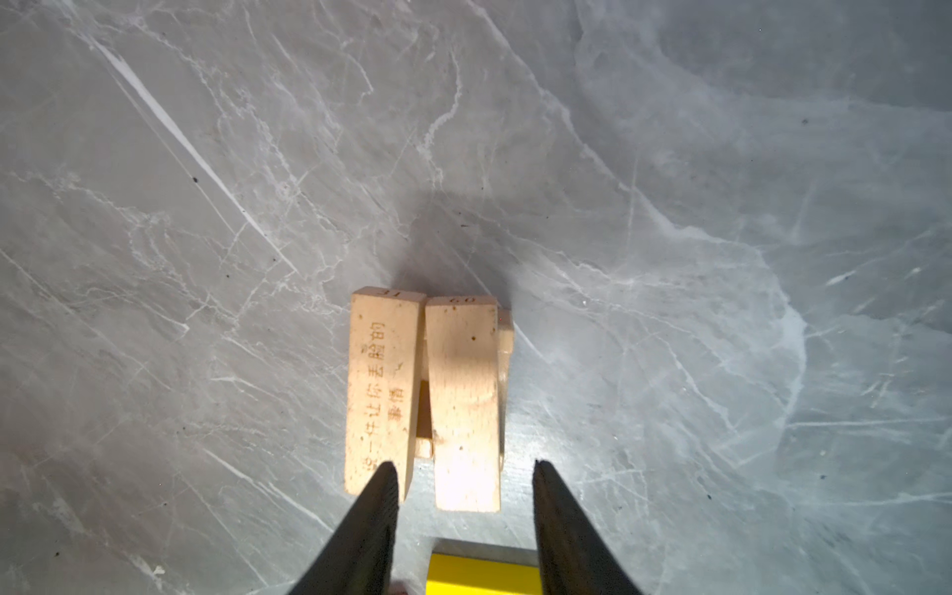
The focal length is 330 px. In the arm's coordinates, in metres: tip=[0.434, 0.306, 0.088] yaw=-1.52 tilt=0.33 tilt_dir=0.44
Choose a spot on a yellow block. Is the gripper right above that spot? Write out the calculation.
Yellow block: pixel (457, 575)
Going straight down, the gripper lands at: (470, 426)
Gap right in the picture ≈ -0.010 m
Gap up in the picture ≈ -0.100 m
Picture right, in the arm's axes = (cos(yaw), sin(yaw)) = (cos(-1.52), sin(-1.52)) = (0.051, -0.999)
Picture up, in the arm's axes = (-sin(yaw), cos(yaw)) = (0.999, 0.051)
Move = gap right × picture right + gap up × picture up = -0.010 × (0.051, -0.999) + (-0.100) × (0.999, 0.051) = (-0.100, 0.005) m
New position = tip + move = (0.434, 0.306) + (-0.100, 0.005) = (0.334, 0.311) m
Length of the move = √((-0.100)² + 0.005²) = 0.100 m
Lined up (within 0.02 m)? 0.100 ≥ 0.02, so no
